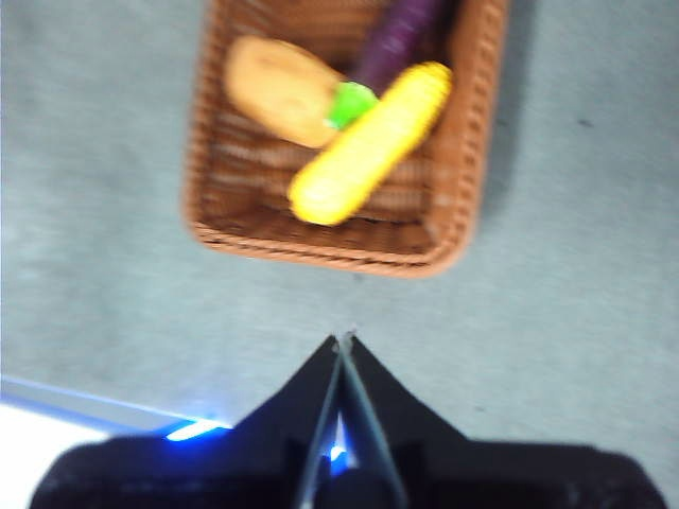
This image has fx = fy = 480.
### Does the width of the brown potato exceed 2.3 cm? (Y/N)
Y

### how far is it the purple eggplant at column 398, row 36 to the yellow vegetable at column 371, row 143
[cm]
6.5 cm

